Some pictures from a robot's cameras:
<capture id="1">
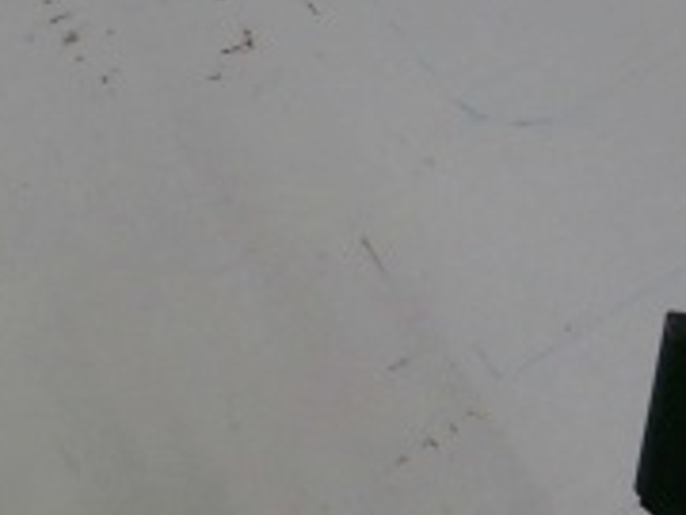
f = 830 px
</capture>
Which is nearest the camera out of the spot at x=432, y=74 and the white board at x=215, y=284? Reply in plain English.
Closer: the white board at x=215, y=284
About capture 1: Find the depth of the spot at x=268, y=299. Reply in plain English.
Around 11.1 inches.
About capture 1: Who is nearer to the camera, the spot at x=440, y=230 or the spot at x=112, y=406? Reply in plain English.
Going with the spot at x=112, y=406.
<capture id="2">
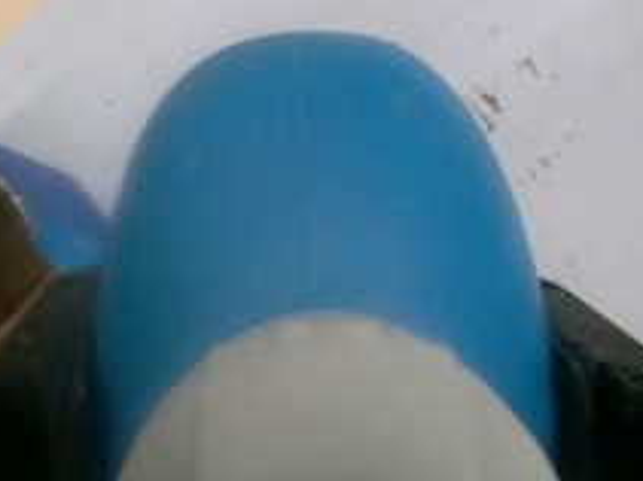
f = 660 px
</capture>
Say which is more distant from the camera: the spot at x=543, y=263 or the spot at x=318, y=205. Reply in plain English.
I think the spot at x=543, y=263.
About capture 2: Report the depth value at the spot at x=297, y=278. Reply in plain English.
Its depth is about 2.9 inches.
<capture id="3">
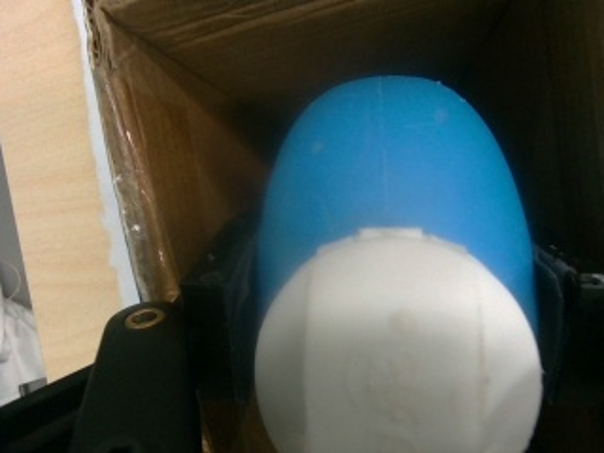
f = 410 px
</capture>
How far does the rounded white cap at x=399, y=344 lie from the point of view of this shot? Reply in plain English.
About 2.3 inches from the camera.
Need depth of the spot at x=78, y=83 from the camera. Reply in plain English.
The depth is 11.5 inches.
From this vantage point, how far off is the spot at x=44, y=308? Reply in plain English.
I'd estimate 12.2 inches.
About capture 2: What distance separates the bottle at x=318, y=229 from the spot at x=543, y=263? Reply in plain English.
Straight line: 16.5 inches.
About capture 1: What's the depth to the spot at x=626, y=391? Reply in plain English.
It's roughly 11.7 inches from the lens.
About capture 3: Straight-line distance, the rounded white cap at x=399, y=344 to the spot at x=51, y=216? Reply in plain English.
Close to 12.3 inches.
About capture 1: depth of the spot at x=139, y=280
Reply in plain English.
10.8 inches or so.
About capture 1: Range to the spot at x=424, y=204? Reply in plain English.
Close to 12.2 inches.
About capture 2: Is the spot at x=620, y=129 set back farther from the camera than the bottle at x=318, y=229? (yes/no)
Yes.
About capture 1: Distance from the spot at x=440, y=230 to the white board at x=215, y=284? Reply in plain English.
It's about 3.3 inches.
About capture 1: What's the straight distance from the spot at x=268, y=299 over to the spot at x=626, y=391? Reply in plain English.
roughly 4.9 inches
